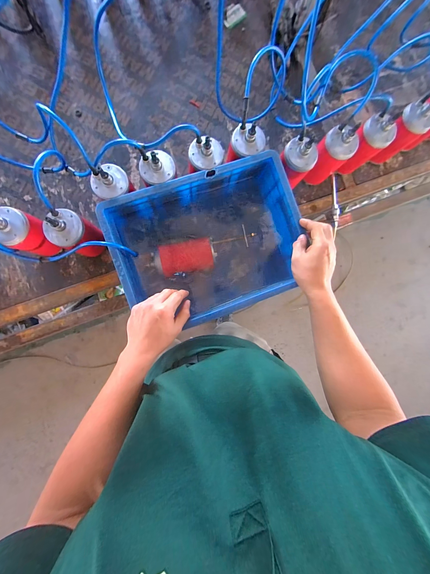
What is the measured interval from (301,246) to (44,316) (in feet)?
3.75

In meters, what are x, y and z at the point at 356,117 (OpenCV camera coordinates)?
(0.419, -0.500, 0.664)

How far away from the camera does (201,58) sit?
610mm

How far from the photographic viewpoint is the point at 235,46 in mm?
622

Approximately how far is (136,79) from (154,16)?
0.593 ft

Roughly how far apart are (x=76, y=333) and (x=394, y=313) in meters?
1.98

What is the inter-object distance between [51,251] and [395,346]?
185.5cm

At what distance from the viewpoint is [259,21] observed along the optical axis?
0.61 meters

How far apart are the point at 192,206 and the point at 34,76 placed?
1.702ft

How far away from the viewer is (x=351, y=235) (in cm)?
145.7

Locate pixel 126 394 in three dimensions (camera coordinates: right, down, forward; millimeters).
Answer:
(-142, 173, 362)

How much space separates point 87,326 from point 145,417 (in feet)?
3.85

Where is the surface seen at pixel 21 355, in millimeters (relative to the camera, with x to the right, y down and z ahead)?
(-1069, 379, 1238)

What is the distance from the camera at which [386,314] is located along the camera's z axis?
146.5 cm

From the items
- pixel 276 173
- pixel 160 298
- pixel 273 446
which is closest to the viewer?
pixel 273 446

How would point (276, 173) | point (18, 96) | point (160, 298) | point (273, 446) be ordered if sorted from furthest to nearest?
1. point (18, 96)
2. point (276, 173)
3. point (160, 298)
4. point (273, 446)

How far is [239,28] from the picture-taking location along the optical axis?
2.032ft

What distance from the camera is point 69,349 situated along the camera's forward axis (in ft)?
4.26

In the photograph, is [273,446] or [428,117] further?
[428,117]

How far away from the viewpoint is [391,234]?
4.944 ft

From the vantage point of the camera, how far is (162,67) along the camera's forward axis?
602 mm

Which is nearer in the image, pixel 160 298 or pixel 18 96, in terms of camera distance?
pixel 160 298

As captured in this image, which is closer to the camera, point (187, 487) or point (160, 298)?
point (187, 487)
